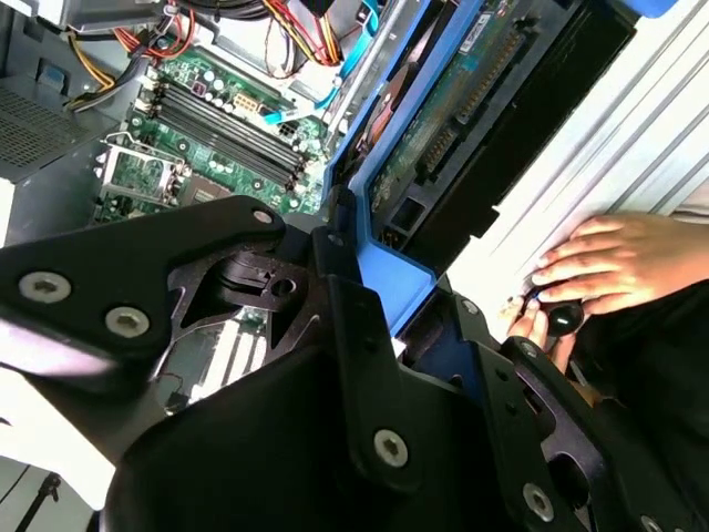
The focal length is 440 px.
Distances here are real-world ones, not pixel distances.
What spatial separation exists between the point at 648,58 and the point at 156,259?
0.459m

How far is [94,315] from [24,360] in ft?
0.036

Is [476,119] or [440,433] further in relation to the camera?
[476,119]

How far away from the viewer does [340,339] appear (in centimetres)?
8.1

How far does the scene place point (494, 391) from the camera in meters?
0.090

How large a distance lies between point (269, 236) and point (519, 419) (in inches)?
2.68

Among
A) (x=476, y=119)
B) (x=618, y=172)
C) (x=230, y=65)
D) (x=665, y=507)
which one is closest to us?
(x=665, y=507)

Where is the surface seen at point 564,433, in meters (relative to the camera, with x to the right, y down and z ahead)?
(0.049, 0.040, 0.102)

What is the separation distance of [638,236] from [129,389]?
0.497 meters

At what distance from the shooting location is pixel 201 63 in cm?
36.6

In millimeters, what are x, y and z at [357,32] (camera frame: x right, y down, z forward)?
(3, -191, 361)

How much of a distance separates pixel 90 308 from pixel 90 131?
0.372m

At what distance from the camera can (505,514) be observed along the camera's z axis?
6.6 centimetres

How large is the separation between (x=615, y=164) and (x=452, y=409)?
1.440 ft

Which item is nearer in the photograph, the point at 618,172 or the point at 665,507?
the point at 665,507

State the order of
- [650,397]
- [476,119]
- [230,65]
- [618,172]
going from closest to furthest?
[476,119] < [230,65] < [618,172] < [650,397]

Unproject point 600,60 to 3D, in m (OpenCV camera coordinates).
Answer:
(0.061, -0.050, 0.107)

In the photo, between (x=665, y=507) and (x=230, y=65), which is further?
(x=230, y=65)

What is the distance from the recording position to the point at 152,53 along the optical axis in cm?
33.9

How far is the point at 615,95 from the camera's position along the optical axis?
1.306 ft

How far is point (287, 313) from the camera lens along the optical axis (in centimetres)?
11.3

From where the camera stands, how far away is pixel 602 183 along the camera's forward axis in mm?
442

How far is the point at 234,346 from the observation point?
47.5 cm
